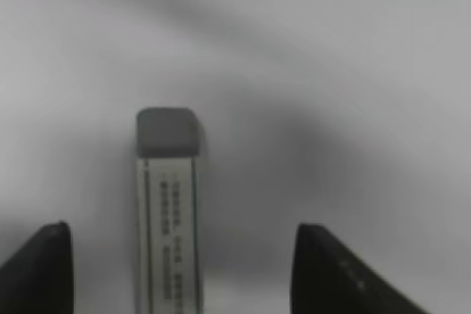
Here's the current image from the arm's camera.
> pointing at the grey-and-white eraser located at (167, 132): required horizontal and vertical move
Left by 0.003 m, up by 0.020 m
> So how far away from us is the grey-and-white eraser located at (167, 132) in this picture?
0.143 m
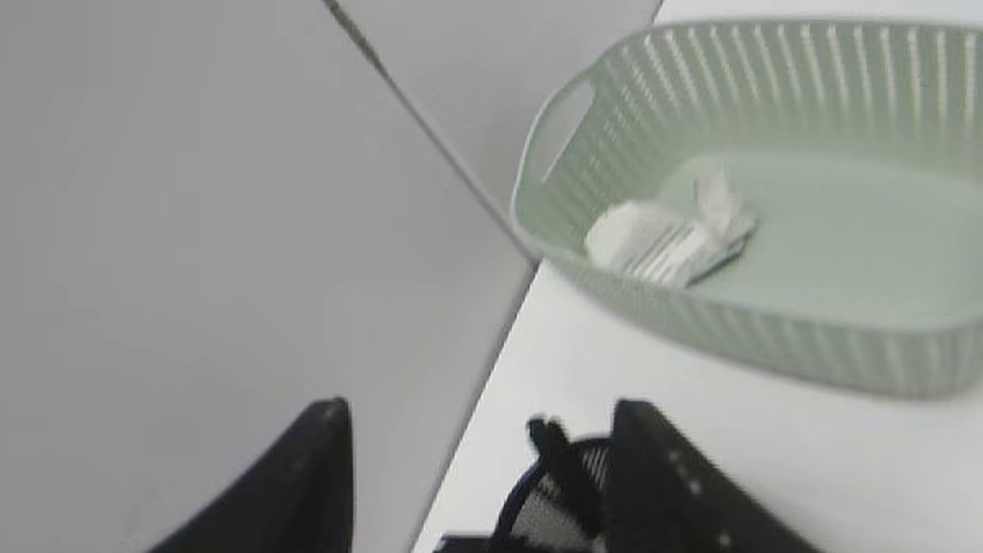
> So how far away from us is the basket located at (839, 125) in this picture?
0.405 m
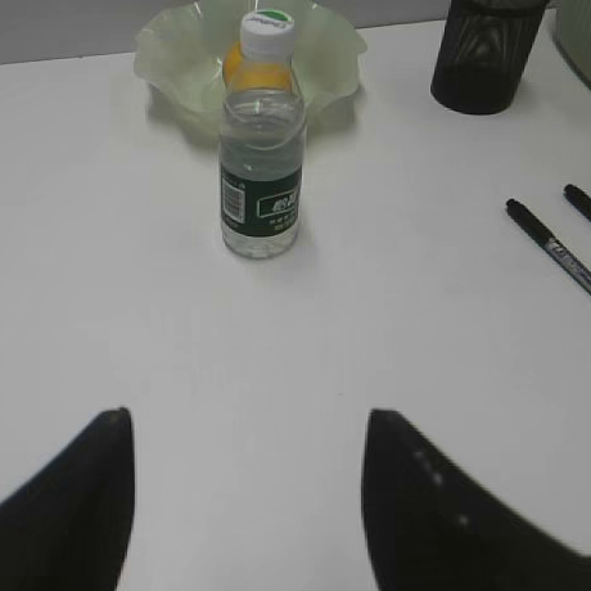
> So how far away from us is the bottle located at (262, 135) in this picture?
0.395 m
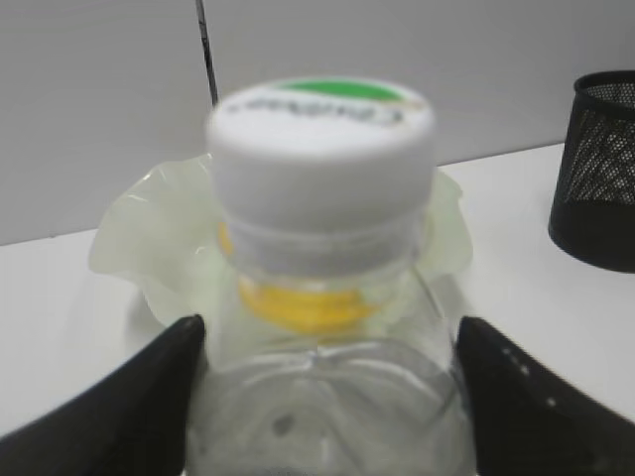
> So how far away from us is the pen holder located at (591, 222) in this picture?
0.303 m
